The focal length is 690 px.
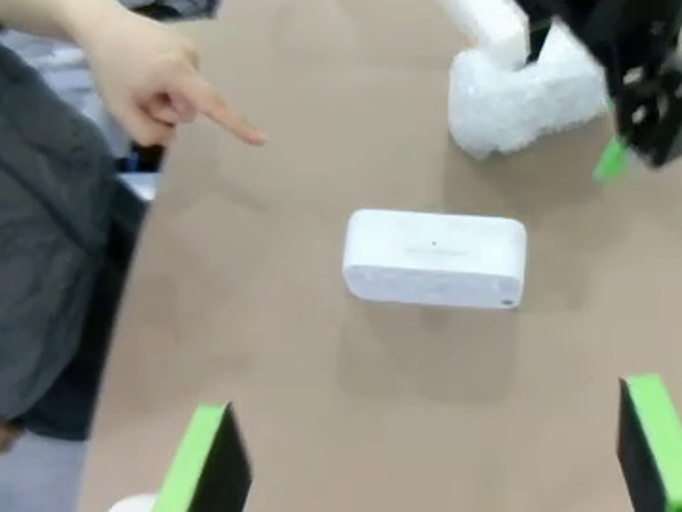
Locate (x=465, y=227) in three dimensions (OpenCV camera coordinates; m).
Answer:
(0.091, -0.021, 0.503)

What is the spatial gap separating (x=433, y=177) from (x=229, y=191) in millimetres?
189

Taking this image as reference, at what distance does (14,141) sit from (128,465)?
1.080 ft

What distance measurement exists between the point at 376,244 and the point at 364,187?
124 mm

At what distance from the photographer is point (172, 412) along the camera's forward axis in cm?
54.4

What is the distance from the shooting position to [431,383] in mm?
524

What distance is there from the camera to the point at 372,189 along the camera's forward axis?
616 millimetres

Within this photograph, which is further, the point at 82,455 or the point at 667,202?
the point at 82,455

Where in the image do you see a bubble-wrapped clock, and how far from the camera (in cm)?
(522,99), 55.3 cm

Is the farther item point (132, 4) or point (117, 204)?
point (132, 4)

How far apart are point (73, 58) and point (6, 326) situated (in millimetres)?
1487

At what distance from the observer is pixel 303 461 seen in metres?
0.51

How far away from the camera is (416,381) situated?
1.730 feet

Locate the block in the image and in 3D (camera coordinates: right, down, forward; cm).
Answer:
(435, 257), at (6.8, 0.2, 49.5)

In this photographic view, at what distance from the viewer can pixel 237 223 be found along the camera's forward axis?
0.62 meters

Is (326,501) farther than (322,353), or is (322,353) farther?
(322,353)

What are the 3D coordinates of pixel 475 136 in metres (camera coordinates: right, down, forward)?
(0.115, -0.103, 0.581)

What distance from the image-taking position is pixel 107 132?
1.85m

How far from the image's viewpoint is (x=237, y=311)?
22.78 inches
